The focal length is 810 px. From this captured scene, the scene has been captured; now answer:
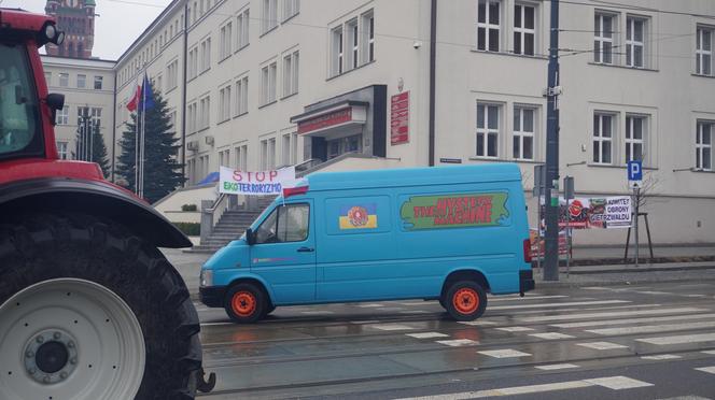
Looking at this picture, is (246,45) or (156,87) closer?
(246,45)

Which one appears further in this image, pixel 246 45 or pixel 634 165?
pixel 246 45

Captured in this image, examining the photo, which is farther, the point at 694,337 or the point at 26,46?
the point at 694,337

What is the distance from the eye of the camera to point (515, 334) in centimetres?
1078

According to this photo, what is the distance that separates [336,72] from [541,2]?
9105 mm

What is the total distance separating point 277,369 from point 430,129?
20574mm

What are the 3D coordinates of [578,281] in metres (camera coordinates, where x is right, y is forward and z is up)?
(5.64, 20.62, -2.07)

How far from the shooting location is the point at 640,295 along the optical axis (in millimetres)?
16922

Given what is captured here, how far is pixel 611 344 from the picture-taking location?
991 cm

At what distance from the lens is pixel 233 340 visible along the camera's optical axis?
1049 centimetres

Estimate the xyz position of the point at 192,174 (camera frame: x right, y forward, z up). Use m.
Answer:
(-11.47, 56.16, 1.76)

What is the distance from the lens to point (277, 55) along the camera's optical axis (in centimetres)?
4094

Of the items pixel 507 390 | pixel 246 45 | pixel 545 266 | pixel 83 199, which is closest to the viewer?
pixel 83 199

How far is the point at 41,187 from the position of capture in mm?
4098

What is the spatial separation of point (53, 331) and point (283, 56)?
36769mm

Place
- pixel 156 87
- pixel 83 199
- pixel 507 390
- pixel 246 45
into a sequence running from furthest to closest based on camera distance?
pixel 156 87, pixel 246 45, pixel 507 390, pixel 83 199

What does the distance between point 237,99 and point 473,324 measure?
37.0 meters

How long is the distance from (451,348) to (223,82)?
41816 mm

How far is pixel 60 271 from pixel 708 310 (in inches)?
478

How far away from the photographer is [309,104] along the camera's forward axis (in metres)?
36.5

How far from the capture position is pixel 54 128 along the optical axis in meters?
4.55

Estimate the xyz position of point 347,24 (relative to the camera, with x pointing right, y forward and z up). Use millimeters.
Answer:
(-425, 33594, 7311)

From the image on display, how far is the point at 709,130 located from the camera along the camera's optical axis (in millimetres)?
34812
